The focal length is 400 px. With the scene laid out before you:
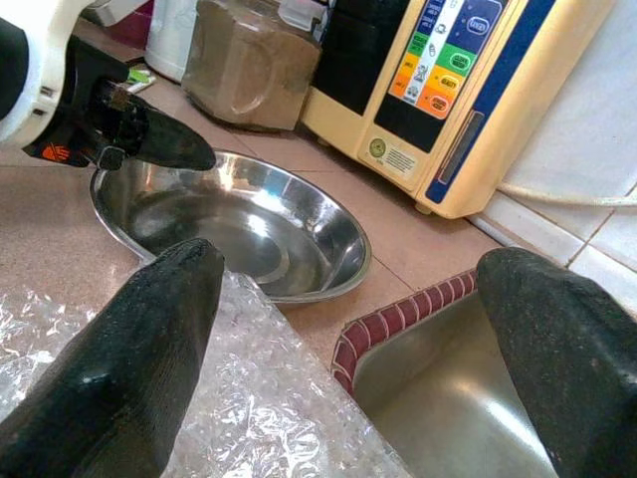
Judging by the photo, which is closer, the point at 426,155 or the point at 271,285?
the point at 271,285

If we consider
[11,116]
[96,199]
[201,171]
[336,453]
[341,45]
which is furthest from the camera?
[341,45]

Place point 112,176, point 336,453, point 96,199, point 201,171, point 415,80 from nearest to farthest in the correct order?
point 336,453
point 96,199
point 112,176
point 201,171
point 415,80

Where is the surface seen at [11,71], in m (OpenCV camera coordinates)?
(-0.121, -0.063, 0.156)

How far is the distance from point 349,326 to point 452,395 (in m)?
0.221

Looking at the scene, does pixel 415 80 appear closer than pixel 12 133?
No

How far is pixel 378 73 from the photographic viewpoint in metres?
0.396

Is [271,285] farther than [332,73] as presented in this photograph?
No

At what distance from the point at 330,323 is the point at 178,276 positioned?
0.164 meters

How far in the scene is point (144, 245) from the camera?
0.224m

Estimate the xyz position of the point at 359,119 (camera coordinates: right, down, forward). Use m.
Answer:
(0.044, -0.118, 0.417)

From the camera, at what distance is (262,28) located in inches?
14.91

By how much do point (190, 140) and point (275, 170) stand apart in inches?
3.06

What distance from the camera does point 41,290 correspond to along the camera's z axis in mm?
178

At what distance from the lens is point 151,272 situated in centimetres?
7.5

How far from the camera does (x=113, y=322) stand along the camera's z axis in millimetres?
62

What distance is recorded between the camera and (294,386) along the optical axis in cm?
13.4

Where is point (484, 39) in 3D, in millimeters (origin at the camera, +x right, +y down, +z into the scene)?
(139, -161, 329)

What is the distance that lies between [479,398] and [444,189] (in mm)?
216

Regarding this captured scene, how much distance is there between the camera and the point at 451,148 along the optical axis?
360mm

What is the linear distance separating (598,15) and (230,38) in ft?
1.080

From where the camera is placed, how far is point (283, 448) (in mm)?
117
